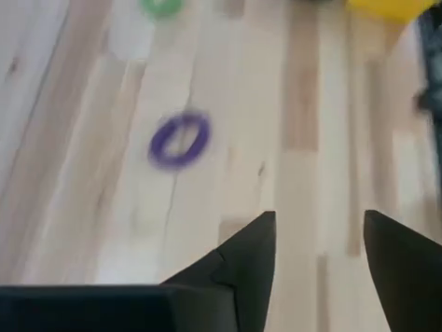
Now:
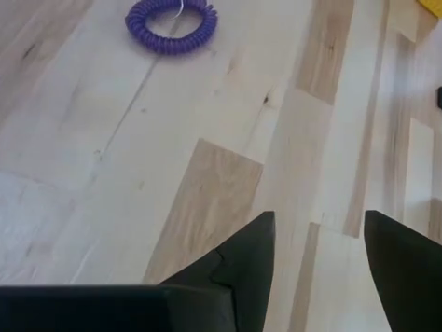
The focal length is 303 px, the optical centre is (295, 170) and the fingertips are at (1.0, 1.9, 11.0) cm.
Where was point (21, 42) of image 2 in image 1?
[94, 196]
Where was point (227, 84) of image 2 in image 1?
[230, 169]
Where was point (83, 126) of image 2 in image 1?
[144, 237]
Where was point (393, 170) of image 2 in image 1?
[383, 186]
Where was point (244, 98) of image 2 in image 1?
[244, 175]
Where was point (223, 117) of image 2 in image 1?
[233, 195]
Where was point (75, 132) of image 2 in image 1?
[141, 244]
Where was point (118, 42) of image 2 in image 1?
[149, 169]
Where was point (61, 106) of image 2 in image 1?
[128, 229]
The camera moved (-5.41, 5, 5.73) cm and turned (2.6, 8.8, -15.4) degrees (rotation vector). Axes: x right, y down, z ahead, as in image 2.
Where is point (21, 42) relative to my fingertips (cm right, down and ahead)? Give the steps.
Match in image 1: (94, 196)
Lens distortion: small
Without the rotation = (94, 196) rotated by (-2.6, -8.8, 15.4) degrees = (17, 146)
Disparity in y = 146 - 42 = 104 px
Pixels from centre = 146 - 170 = -24 px
Depth = (focal length * move down - pixels from centre * move ahead) / disparity = (303 * 5 - (-24) * 5.73) / 104 = (1515 - (-137.52)) / 104 = 1652.52 / 104 = 15.9 cm
Right of the camera: about -14.5 cm
Down from the camera: about -6.9 cm
Offset = (right, down, depth) - fingertips = (-14.5, -6.9, 15.9) - (1.0, 1.9, 11.0) = (-15.5, -8.8, 4.9) cm
Between the fingers? no
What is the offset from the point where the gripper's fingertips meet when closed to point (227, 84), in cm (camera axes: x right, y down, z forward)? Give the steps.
Match in image 1: (230, 169)
Lens distortion: small
Without the rotation = (230, 169) rotated by (-2.6, -8.8, 15.4) degrees = (181, 158)
Disparity in y = 158 - 84 = 74 px
Pixels from centre = 158 - 170 = -12 px
Depth = (focal length * move down - pixels from centre * move ahead) / disparity = (303 * 5 - (-12) * 5.73) / 74 = (1515 - (-68.76)) / 74 = 1583.76 / 74 = 21.4 cm
Right of the camera = (x - centre x) * depth / focal length = (227 - 295) * 21.4 / 303 = -4.8 cm
Down from the camera = (y - centre y) * depth / focal length = (84 - 170) * 21.4 / 303 = -6.1 cm
Offset = (right, down, depth) - fingertips = (-4.8, -6.1, 21.4) - (1.0, 1.9, 11.0) = (-5.8, -8.0, 10.4) cm
Between the fingers? no
